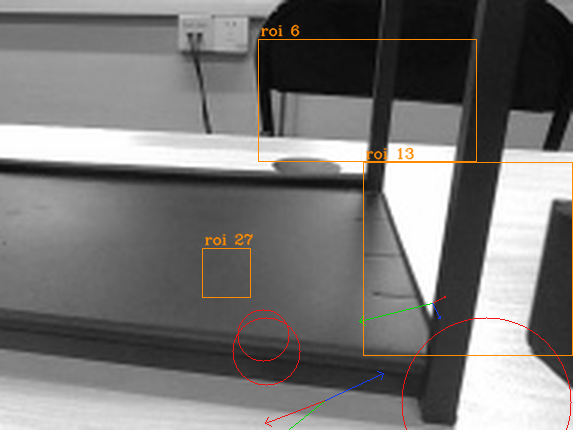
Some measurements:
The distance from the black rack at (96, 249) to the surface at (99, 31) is 1392 millimetres.
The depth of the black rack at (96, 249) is 305 millimetres.
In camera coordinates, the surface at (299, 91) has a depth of 1020 millimetres.
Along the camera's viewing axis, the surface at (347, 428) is 224 millimetres out.
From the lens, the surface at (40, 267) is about 282 millimetres away.
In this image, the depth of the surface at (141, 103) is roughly 1621 millimetres.
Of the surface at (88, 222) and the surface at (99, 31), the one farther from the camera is the surface at (99, 31).
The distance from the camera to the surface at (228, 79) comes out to 1593 millimetres.
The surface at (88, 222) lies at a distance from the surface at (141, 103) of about 1345 millimetres.
